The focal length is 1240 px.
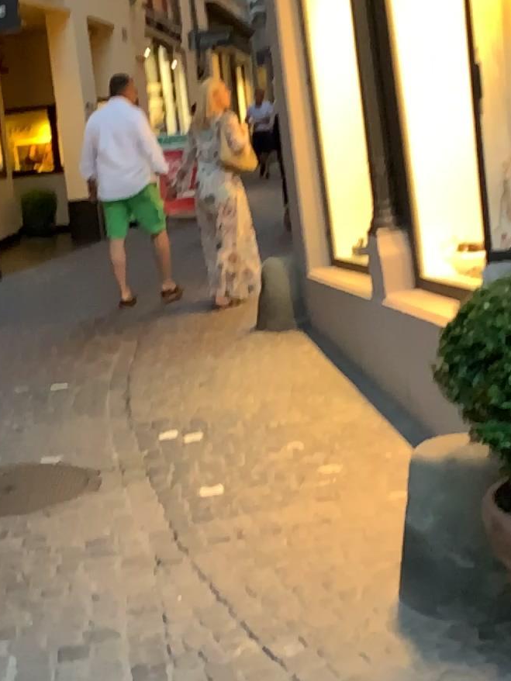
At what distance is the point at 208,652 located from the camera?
3309 millimetres

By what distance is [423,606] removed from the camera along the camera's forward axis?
336cm

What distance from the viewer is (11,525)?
455 centimetres

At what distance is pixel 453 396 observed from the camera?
2.69m

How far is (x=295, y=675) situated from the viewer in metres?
3.12
